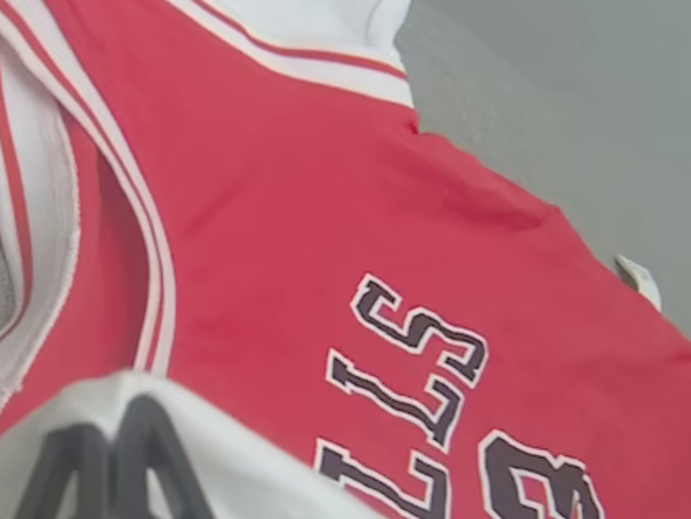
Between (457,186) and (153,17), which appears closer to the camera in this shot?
(153,17)

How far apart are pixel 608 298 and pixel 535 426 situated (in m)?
0.111

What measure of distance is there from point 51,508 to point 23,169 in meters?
0.133

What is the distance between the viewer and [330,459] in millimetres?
237

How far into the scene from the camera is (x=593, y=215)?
47.9cm

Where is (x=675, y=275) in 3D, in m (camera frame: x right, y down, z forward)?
(0.193, 0.012, 0.548)

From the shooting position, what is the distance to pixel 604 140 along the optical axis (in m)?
0.579

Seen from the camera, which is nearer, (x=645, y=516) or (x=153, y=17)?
(x=153, y=17)

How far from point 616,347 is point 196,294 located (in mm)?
243

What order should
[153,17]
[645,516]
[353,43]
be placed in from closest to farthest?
1. [153,17]
2. [353,43]
3. [645,516]

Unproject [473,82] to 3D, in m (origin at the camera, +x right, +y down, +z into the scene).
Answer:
(0.061, -0.088, 0.450)

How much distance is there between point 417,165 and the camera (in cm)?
32.2

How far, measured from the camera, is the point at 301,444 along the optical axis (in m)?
0.231

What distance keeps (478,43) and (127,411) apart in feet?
1.419

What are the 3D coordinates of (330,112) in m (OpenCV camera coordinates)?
(-0.006, -0.051, 0.295)

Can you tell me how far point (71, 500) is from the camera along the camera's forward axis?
83 millimetres

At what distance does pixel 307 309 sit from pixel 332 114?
77mm

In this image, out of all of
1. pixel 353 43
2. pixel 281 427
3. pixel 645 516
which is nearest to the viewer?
pixel 281 427

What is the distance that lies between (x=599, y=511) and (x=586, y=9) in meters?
0.632

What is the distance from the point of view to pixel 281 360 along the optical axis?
0.778 ft

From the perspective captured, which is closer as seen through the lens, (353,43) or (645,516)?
(353,43)

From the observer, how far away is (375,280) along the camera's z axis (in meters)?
0.287

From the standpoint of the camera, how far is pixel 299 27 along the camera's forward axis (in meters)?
0.312
